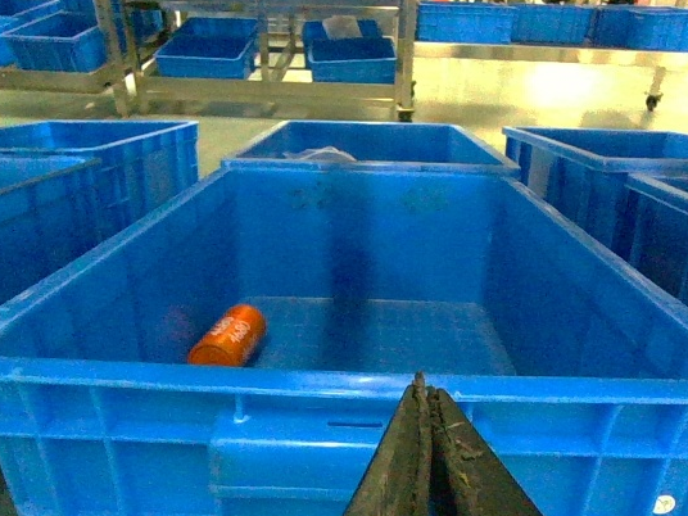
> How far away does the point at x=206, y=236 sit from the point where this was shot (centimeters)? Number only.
48.1
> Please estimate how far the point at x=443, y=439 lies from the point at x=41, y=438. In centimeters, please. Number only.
17.9
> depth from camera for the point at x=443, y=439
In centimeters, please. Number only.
8.0
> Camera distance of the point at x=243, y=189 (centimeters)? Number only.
57.7
